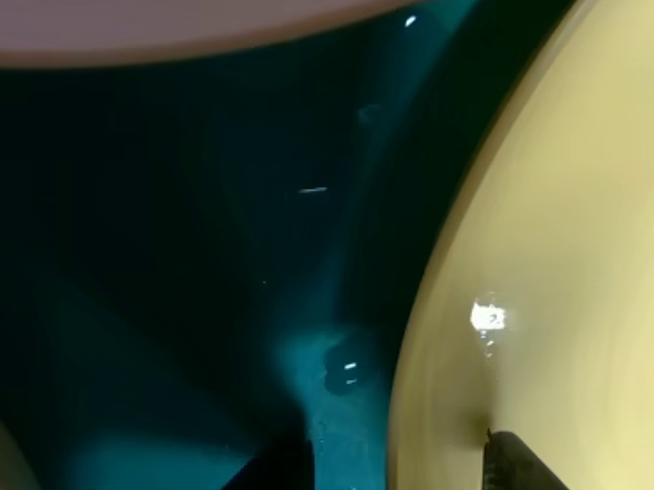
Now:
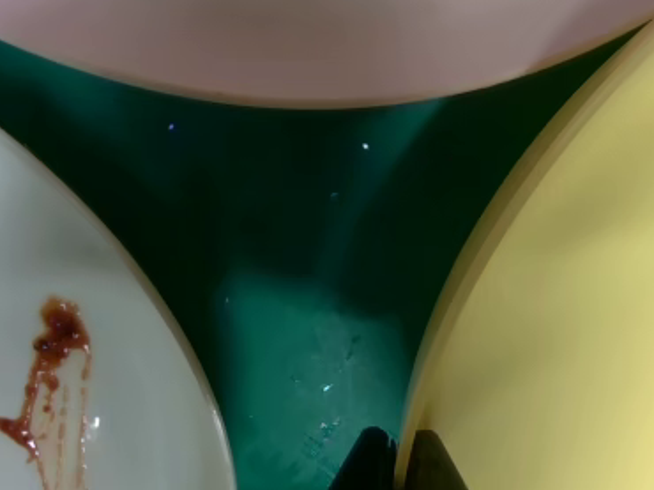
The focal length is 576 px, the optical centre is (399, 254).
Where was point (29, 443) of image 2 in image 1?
out of view
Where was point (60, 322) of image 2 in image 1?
out of view
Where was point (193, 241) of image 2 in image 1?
out of view
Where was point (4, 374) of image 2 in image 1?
out of view
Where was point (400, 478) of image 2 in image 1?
on the gripper
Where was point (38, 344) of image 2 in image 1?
out of view
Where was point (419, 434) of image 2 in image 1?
on the gripper
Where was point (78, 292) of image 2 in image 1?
out of view
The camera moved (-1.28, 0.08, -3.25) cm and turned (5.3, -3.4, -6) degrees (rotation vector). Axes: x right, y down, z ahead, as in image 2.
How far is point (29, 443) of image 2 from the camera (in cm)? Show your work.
Same point in image 1: out of view, so can't triangulate
Depth ≈ 11.4 cm
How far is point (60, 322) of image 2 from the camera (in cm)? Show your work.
Same point in image 1: out of view, so can't triangulate
Depth ≈ 10.6 cm
